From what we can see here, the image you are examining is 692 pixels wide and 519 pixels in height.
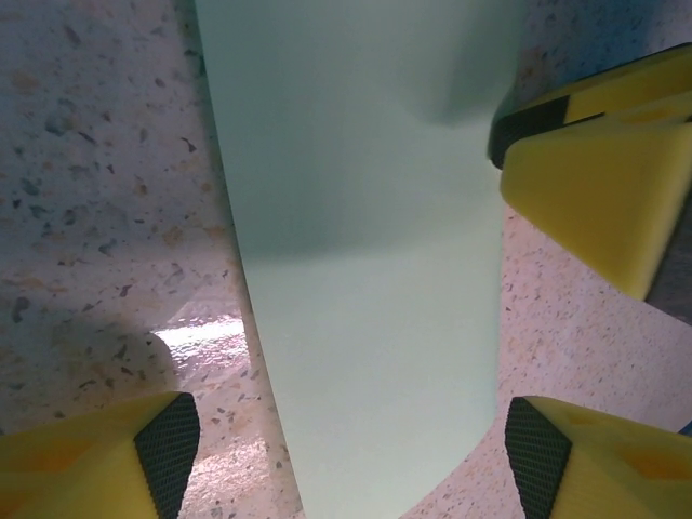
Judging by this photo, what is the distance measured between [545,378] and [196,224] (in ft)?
0.66

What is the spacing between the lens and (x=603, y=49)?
6.00 inches

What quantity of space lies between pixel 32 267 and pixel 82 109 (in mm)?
30

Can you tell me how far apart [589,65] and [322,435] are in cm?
15.9

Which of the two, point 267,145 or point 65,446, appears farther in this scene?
point 267,145

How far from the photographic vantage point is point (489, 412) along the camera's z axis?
0.640 feet

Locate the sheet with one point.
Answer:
(368, 270)

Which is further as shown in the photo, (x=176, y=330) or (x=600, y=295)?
(x=600, y=295)

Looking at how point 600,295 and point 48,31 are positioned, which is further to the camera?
point 600,295

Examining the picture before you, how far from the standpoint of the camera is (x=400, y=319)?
0.14m

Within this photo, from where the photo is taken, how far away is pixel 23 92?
0.07m

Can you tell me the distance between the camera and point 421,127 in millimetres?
116

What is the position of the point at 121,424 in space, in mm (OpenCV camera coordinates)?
(-39, 29, 73)

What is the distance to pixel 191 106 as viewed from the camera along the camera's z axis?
0.08 metres

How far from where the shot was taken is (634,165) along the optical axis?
78mm

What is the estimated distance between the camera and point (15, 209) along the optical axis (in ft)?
0.23

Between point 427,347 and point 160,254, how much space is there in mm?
99

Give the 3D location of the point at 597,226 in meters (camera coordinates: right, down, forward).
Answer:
(0.052, -0.007, 0.086)
